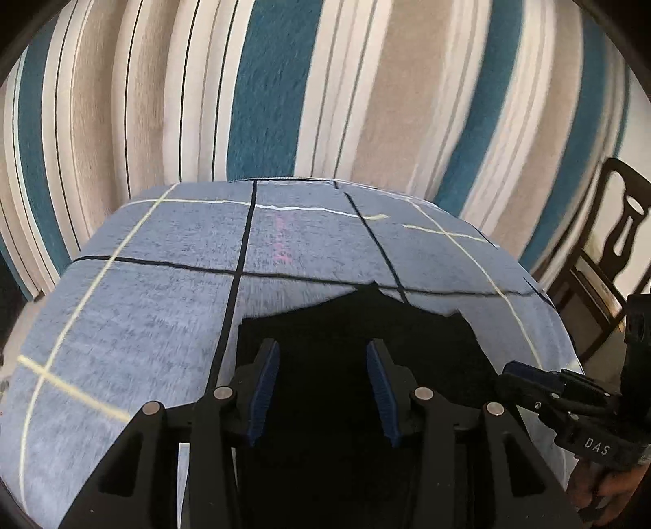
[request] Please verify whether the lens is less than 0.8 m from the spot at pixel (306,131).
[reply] Yes
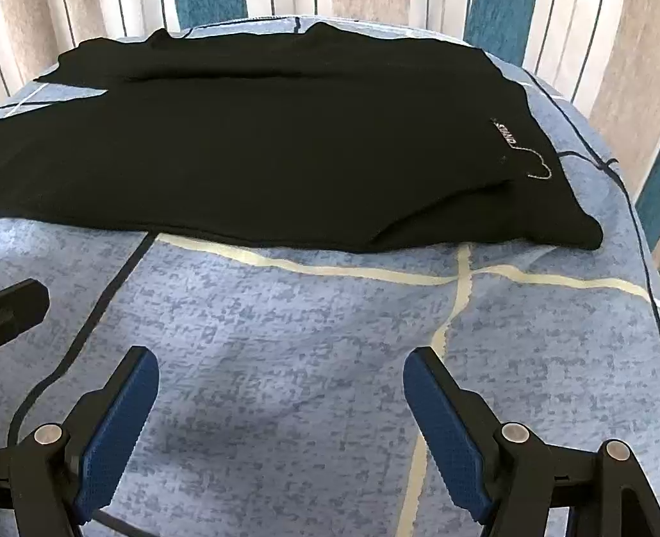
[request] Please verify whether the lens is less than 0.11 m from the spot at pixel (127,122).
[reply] No
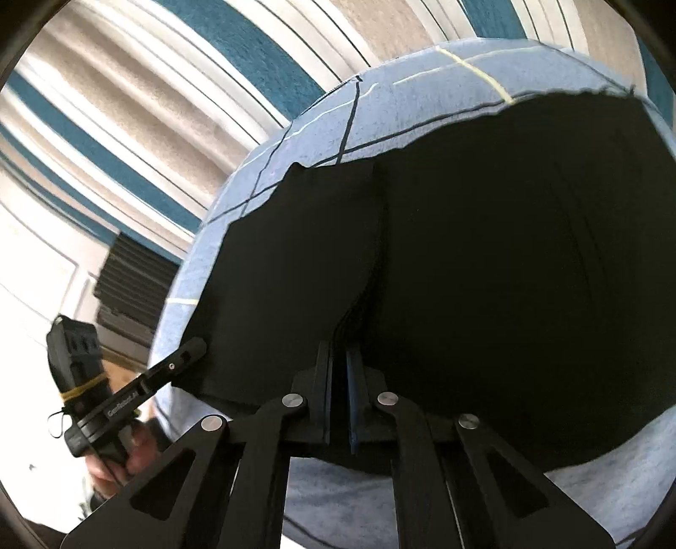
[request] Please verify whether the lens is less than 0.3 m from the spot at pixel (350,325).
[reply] Yes
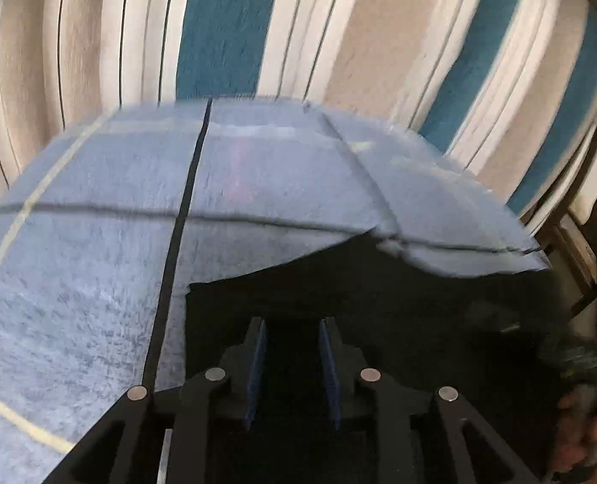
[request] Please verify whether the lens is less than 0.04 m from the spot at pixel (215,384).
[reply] No
